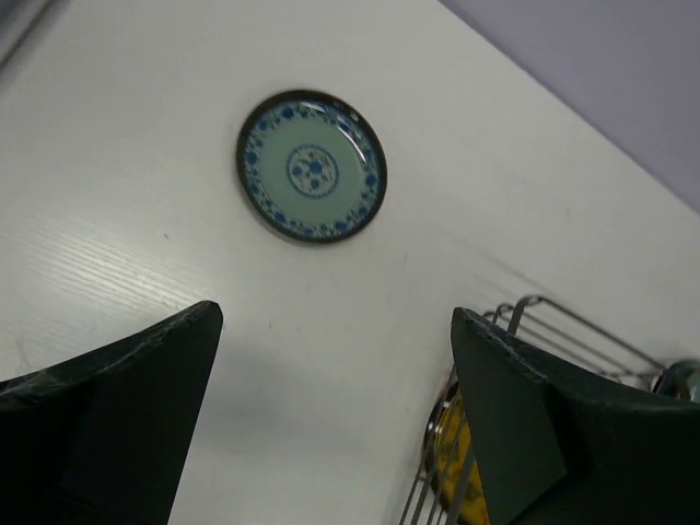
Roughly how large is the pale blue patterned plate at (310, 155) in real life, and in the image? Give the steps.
Actual size ≈ 14.7 cm
Opposite edges: (277, 95), (347, 236)
Apparent size = √((347 − 277)² + (236 − 95)²) = 157 px
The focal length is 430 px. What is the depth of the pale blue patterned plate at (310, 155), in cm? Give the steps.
Distance = focal length × actual size ÷ apparent size = 430 × 14.7 ÷ 157 = 40.3 cm
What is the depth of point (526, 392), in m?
0.09
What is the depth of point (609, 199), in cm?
59.7
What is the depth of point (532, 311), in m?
0.51
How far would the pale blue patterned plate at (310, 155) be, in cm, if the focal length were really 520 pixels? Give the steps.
Distance = focal length × actual size ÷ apparent size = 520 × 14.7 ÷ 157 = 48.7 cm
